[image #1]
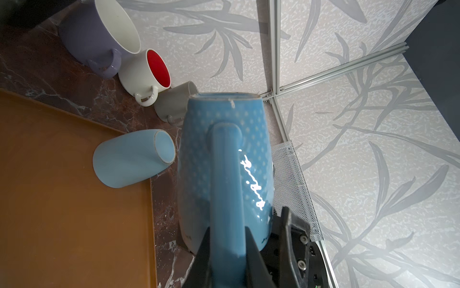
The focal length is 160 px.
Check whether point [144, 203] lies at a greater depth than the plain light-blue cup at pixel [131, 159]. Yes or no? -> Yes
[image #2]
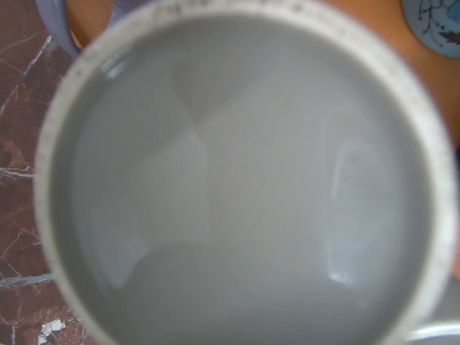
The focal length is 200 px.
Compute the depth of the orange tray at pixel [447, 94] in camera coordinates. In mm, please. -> 131 millimeters
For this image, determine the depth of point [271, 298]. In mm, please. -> 35 millimeters
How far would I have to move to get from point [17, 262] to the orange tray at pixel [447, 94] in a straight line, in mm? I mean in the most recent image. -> 367 millimeters
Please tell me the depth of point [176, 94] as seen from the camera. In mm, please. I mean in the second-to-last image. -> 433 millimeters
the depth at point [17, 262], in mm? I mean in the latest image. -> 189 millimeters
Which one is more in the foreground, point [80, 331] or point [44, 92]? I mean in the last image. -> Point [44, 92]
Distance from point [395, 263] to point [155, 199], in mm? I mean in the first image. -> 820 millimeters
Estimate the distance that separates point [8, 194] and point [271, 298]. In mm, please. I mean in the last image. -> 252 millimeters
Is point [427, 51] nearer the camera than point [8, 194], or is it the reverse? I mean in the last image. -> Point [427, 51]
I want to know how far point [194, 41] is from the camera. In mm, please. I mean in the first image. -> 495 millimeters
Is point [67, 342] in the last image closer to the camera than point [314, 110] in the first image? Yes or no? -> Yes
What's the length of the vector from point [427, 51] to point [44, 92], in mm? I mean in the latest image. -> 266 millimeters
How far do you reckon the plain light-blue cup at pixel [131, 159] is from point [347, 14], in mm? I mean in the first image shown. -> 726 millimeters
